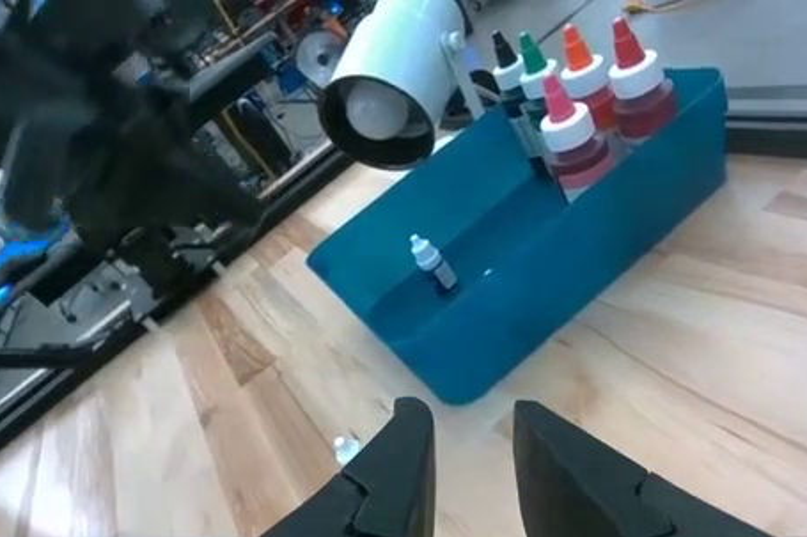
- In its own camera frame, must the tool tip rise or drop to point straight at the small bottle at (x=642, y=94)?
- Up.
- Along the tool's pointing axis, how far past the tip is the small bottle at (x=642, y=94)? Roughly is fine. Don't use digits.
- Twenty-five centimetres.
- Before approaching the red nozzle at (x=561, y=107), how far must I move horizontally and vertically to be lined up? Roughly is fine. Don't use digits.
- Right by seven centimetres, up by six centimetres.
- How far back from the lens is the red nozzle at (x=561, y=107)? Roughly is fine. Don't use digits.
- Thirty-one centimetres.
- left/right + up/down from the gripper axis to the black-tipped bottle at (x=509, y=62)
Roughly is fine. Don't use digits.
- Right by six centimetres, up by nine centimetres.
